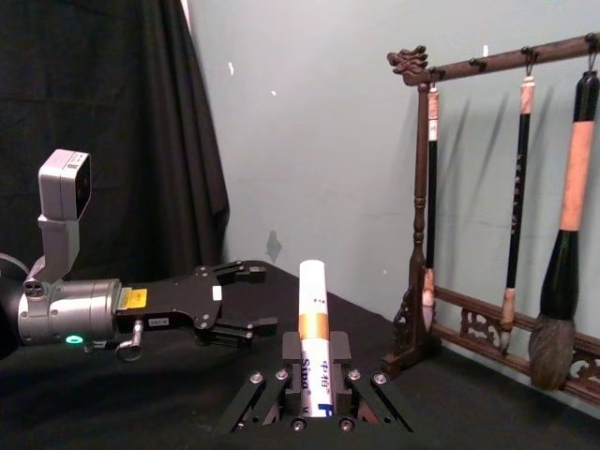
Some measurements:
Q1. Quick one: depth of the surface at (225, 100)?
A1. About 89.7 cm

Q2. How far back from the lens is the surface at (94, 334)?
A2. About 32.6 cm

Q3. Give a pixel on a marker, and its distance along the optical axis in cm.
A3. (314, 314), 16.4 cm

